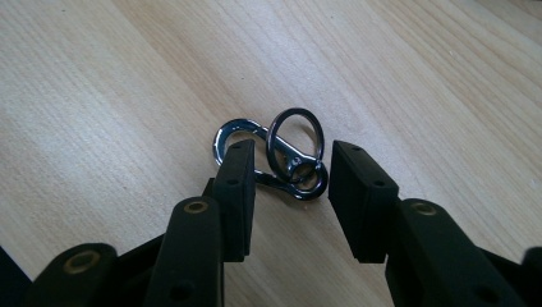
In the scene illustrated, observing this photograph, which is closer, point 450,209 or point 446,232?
point 446,232

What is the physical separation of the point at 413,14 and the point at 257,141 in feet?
0.320

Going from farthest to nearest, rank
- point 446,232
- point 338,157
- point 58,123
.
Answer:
1. point 58,123
2. point 338,157
3. point 446,232

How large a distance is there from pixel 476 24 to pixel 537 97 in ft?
0.150

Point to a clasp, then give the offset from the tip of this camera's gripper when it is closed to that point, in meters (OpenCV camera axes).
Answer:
[290,159], offset (-0.001, -0.004, -0.006)

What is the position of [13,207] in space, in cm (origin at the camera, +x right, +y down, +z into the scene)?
(-9.6, 2.0, 10.3)

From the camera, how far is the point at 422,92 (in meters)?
0.127

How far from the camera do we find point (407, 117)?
4.92 inches

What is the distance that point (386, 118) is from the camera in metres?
0.124

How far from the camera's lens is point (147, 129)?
0.369 feet

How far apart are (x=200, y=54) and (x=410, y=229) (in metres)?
0.103

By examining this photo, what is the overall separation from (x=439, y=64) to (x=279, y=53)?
3.00 inches

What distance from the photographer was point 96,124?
0.111 metres

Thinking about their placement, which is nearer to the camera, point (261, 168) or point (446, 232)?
point (446, 232)

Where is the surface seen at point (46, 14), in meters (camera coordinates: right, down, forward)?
(-0.093, -0.057, 0.115)

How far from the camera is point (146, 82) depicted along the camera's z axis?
115 mm

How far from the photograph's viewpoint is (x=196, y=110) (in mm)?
116

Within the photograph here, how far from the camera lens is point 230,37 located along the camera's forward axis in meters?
0.121
